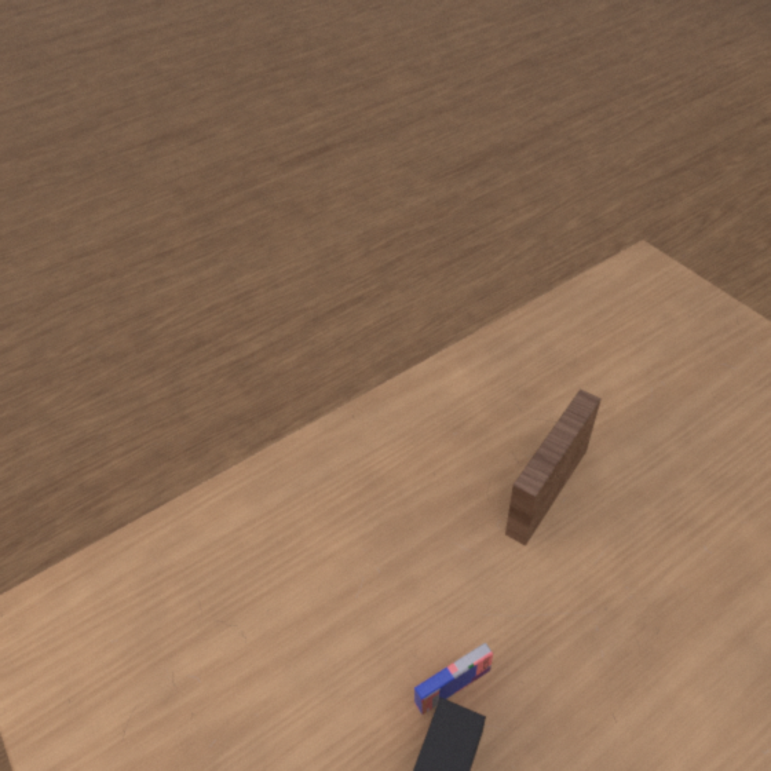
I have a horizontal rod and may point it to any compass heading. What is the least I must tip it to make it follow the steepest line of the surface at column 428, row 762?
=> 0°
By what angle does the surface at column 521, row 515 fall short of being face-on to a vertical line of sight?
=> 90°
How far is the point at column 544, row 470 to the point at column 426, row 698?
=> 17.4 centimetres
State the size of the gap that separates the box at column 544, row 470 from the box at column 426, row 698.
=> 9.6 centimetres
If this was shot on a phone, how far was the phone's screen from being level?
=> 41°
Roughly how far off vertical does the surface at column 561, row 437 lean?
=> 90°
